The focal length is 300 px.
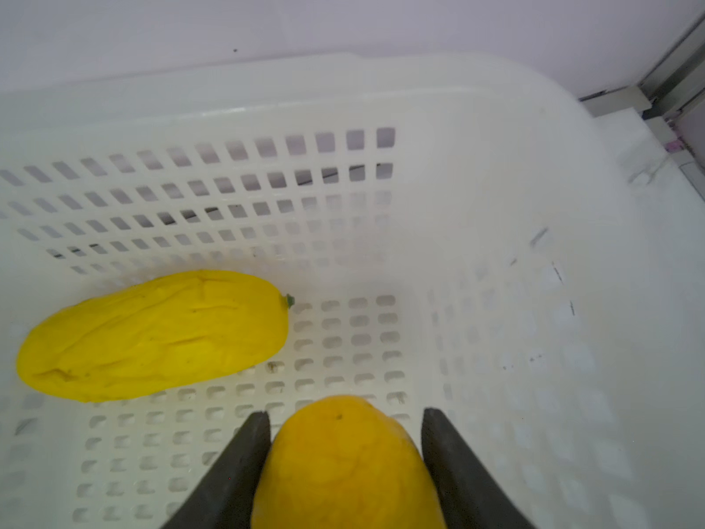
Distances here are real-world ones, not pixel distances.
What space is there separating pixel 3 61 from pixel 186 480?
181mm

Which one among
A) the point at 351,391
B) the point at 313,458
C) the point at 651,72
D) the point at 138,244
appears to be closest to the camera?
the point at 313,458

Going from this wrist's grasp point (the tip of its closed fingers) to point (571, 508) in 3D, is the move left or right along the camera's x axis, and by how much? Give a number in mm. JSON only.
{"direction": "right", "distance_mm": 62}

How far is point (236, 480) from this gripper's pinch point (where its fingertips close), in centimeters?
3.6

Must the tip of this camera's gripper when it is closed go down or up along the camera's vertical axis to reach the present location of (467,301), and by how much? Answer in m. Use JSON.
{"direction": "up", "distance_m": 0.034}

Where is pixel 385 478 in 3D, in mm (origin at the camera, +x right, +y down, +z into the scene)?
(8, 47, 71)

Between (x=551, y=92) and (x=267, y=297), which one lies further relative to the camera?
(x=267, y=297)

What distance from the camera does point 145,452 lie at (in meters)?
0.150

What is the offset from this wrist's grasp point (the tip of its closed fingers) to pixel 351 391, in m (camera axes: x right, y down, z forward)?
(0.003, 0.014, 0.061)

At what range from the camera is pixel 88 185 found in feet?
0.341

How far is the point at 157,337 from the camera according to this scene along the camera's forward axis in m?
0.121

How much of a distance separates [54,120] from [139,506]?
16.1cm

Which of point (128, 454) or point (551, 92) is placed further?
point (128, 454)

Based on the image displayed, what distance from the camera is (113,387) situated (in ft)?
0.408

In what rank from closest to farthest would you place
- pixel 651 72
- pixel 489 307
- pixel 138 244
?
pixel 489 307
pixel 138 244
pixel 651 72

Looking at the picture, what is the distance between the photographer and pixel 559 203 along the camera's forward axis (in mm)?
78

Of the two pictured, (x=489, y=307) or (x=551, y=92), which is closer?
(x=551, y=92)

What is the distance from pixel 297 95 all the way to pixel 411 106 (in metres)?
0.036

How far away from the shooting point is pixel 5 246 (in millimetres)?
120

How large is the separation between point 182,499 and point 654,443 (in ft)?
0.591

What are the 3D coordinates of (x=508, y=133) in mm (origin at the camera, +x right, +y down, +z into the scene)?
(47, -37, 91)

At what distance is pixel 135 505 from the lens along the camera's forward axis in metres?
0.143

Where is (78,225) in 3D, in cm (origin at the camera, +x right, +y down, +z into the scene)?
(-11.4, -1.5, 11.9)

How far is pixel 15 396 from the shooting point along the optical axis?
0.452 feet

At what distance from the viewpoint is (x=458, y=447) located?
0.251 feet

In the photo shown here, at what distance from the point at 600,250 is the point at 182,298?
0.143 meters

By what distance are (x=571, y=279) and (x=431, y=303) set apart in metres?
0.077
